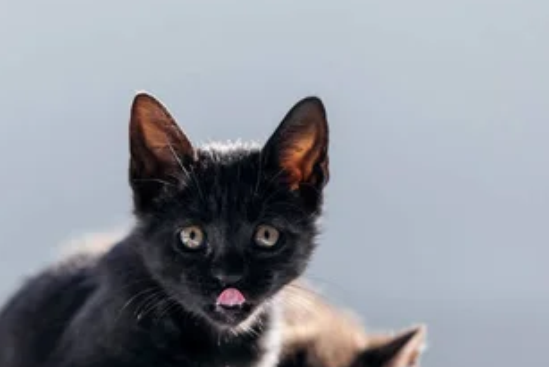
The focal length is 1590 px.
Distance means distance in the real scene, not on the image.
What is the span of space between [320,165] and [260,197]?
118 mm

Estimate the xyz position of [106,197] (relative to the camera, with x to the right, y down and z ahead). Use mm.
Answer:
(-613, 52, 5768)

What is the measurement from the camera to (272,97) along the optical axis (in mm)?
5761

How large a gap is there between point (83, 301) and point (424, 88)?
3.52m

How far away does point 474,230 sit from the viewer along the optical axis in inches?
231

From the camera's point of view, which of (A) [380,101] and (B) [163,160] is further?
(A) [380,101]

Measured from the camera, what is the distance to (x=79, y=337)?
2.47 metres

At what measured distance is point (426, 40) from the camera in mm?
6069

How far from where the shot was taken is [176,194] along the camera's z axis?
235 cm

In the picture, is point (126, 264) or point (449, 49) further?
point (449, 49)

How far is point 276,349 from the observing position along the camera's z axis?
2533 mm

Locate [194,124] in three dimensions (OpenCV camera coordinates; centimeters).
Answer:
(-29, -21, 566)

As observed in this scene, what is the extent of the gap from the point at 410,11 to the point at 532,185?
2.65 ft

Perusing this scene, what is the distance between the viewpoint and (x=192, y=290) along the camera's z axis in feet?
7.49

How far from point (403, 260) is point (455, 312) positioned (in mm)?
266

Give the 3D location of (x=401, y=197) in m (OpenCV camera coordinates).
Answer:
(0.47, 0.05, 5.87)

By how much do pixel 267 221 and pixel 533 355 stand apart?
3632 mm

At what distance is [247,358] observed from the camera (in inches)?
96.3

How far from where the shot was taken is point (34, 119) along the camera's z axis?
5.78 metres

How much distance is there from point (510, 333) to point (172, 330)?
351 centimetres

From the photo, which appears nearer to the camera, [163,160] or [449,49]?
[163,160]
